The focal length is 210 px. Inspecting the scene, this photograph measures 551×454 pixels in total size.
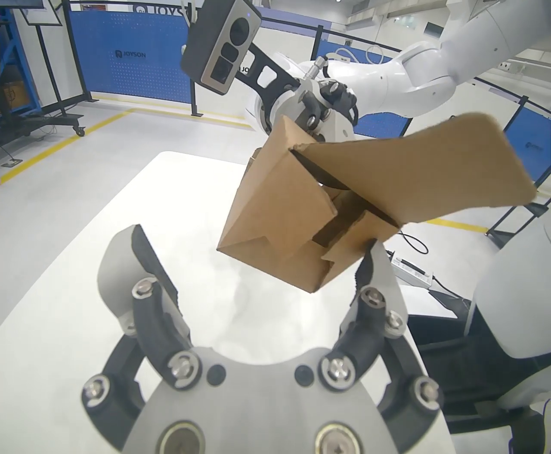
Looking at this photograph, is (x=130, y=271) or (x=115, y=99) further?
(x=115, y=99)

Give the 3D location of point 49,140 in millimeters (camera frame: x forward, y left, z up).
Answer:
(1790, 2024, 858)

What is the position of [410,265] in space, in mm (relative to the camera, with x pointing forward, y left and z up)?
(1230, -901, -215)

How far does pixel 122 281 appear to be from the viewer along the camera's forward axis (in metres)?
0.075

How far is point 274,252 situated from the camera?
5.37 inches

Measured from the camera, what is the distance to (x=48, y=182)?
1360 millimetres

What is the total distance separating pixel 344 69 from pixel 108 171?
1.883m

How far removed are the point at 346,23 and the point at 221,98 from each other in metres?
3.133

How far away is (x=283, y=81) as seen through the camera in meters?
0.218

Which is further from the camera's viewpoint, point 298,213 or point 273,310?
point 273,310

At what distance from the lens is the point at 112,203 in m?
0.426

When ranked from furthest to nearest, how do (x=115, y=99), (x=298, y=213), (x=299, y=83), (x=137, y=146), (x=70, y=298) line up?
1. (x=115, y=99)
2. (x=137, y=146)
3. (x=70, y=298)
4. (x=299, y=83)
5. (x=298, y=213)

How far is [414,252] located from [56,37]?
4315 mm

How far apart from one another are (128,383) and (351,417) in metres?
0.070

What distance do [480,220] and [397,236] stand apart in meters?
1.221

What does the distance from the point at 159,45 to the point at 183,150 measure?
1521 mm

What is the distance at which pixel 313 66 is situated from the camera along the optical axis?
8.85 inches

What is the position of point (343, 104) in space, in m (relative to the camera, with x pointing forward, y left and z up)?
(0.151, -0.060, 0.095)

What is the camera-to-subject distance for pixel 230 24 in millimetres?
136

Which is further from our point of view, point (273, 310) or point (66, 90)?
point (66, 90)

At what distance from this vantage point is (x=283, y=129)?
121 millimetres

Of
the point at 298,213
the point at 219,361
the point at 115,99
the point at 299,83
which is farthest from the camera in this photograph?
the point at 115,99

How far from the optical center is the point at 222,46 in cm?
14.4
